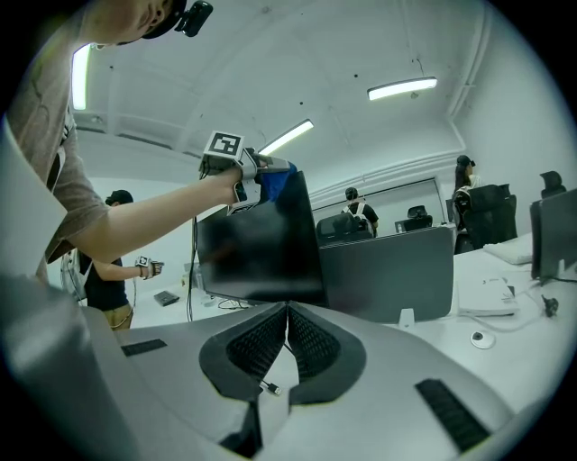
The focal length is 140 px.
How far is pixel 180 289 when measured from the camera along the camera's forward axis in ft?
3.687

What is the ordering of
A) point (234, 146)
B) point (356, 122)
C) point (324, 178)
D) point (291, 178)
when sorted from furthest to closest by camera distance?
point (324, 178), point (356, 122), point (291, 178), point (234, 146)

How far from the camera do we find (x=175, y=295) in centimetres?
82.4

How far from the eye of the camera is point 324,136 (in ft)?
8.855

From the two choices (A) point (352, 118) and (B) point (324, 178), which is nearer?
(A) point (352, 118)

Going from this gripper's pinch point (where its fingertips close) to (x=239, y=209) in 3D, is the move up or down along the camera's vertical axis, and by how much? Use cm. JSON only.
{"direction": "up", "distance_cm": 9.7}

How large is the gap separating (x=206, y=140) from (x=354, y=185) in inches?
133.22

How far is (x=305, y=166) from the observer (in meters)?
3.414

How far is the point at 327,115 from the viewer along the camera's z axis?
2.160 meters

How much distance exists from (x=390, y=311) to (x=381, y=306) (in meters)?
0.030

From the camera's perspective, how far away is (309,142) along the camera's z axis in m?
2.891

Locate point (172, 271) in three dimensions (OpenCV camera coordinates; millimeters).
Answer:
(-1790, 594, 1687)

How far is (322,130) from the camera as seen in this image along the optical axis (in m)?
2.530

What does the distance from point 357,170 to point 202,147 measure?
3.536 meters

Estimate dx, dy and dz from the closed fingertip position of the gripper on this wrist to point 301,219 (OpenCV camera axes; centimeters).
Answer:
(3.8, -8.6, 21.6)

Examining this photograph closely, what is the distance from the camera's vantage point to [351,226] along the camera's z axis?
100.0 cm

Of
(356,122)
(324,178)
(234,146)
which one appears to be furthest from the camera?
(324,178)

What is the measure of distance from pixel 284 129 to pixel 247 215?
2.983 m

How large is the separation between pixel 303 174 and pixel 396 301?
16.35 inches

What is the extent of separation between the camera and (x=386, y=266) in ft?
0.985

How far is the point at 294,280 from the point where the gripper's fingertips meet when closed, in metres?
0.252

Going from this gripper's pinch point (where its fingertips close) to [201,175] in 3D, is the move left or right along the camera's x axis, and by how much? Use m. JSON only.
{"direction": "left", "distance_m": 0.173}

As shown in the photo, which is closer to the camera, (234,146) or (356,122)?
(234,146)

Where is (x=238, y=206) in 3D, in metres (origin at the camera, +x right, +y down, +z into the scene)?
(-0.089, -0.047, 0.230)

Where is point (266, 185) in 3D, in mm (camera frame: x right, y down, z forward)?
(-49, -107, 289)

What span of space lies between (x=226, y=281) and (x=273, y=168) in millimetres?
449

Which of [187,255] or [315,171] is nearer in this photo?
[187,255]
